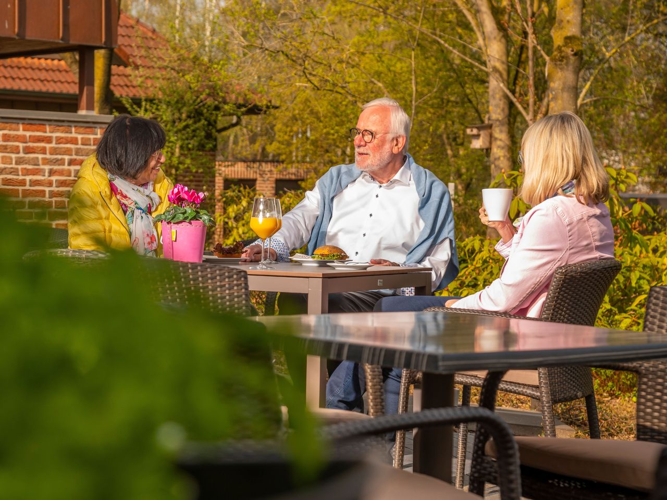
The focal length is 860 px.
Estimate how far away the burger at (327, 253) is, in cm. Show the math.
Endpoints: (311, 254), (348, 256)
True span: about 17.6 cm
Span in pixels = sqrt((348 - 311)^2 + (256 - 254)^2) = 37 px
Distance = focal length * true span / span in pixels = 860 * 17.6 / 37 = 409.1 cm
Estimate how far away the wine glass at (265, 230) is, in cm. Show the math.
Endpoints: (265, 197), (265, 269)
True span: about 33.4 cm
Span in pixels = 269 - 197 = 72 px
Distance = focal length * true span / span in pixels = 860 * 33.4 / 72 = 398.9 cm
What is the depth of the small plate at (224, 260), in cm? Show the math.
Endpoints: (202, 258), (240, 261)
True span: about 18.0 cm
Span in pixels = sqrt((240 - 202)^2 + (261 - 258)^2) = 38 px
Distance = focal length * true span / span in pixels = 860 * 18.0 / 38 = 407.4 cm
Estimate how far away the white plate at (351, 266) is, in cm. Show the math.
Endpoints: (326, 264), (371, 264)
True span: about 20.7 cm
Span in pixels = 371 - 326 = 45 px
Distance = focal length * true span / span in pixels = 860 * 20.7 / 45 = 395.6 cm
